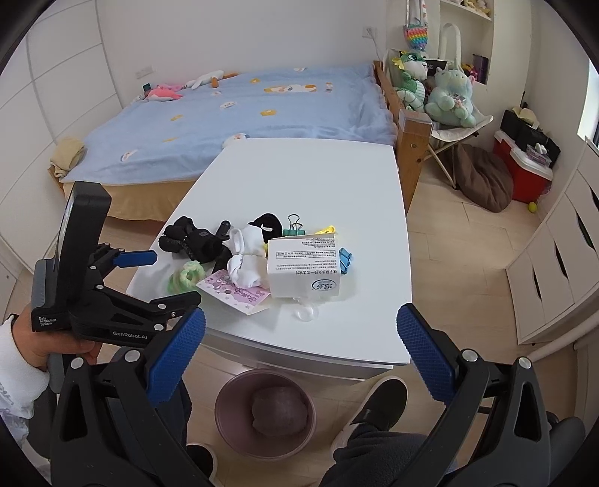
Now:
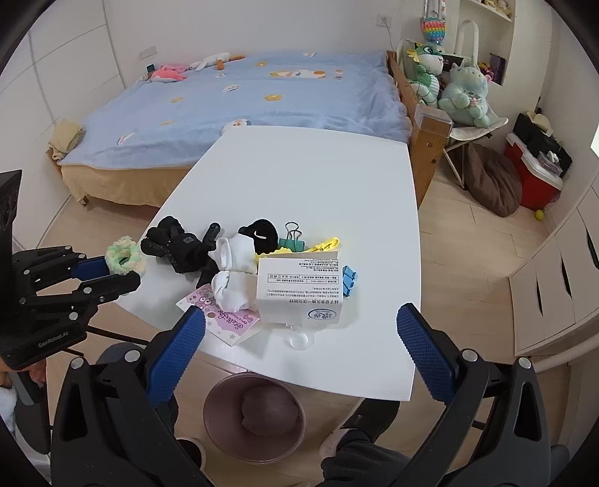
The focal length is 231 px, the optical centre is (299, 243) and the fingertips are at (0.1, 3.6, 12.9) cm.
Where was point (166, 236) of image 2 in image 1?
[182, 232]
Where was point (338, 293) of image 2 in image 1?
[336, 264]
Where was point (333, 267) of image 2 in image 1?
[330, 243]
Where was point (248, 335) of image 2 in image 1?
[260, 308]
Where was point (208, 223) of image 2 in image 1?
[219, 221]
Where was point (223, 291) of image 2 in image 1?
[237, 271]
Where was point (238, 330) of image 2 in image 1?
[252, 302]
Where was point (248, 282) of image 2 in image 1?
[259, 263]
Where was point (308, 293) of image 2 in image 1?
[310, 265]
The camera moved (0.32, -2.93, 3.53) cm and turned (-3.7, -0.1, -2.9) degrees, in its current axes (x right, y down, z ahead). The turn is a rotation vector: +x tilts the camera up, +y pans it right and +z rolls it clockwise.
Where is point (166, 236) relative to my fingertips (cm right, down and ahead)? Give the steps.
In image 1: (182, 232)
Lens distortion: large, but it mostly cancels out here
Corrected for the turn = (182, 232) rotated by (3.7, 0.1, 2.9) degrees = (183, 211)
Shift in y = 211 − 236 = -25 px
Pixels from centre = 211 − 243 = -32 px
Depth = (focal length × move down − pixels from centre × move ahead) ÷ shift = (231 × (-2.93) − (-32) × 3.53) ÷ (-25) = (-676.83 − (-112.96)) ÷ (-25) = -563.87 ÷ (-25) = 22.6 cm
Right of the camera ≈ -14.8 cm
Down from the camera ≈ -0.8 cm
Offset = (right, down, depth) − fingertips = (-14.8, -0.8, 22.6) − (0.1, 3.6, 12.9) = (-14.9, -4.4, 9.7) cm
If I closed now, would that point be between the fingertips? no
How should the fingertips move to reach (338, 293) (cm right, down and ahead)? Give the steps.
In image 1: (336, 264)
Lens distortion: small
Corrected for the turn = (336, 264) rotated by (3.7, 0.1, 2.9) degrees = (336, 251)
Shift in y = 251 − 293 = -42 px
Pixels from centre = 251 − 243 = 8 px
Depth = (focal length × move down − pixels from centre × move ahead) ÷ shift = (231 × (-2.93) − 8 × 3.53) ÷ (-42) = (-676.83 − 28.24) ÷ (-42) = -705.07 ÷ (-42) = 16.8 cm
Right of the camera = (x − centre x) × depth ÷ focal length = (338 − 299) × 16.8 ÷ 231 = 2.8 cm
Down from the camera = (y − centre y) × depth ÷ focal length = (293 − 243) × 16.8 ÷ 231 = 3.6 cm
Offset = (right, down, depth) − fingertips = (2.8, 3.6, 16.8) − (0.1, 3.6, 12.9) = (2.7, 0.0, 3.9) cm
If I closed now, would that point be between the fingertips? no
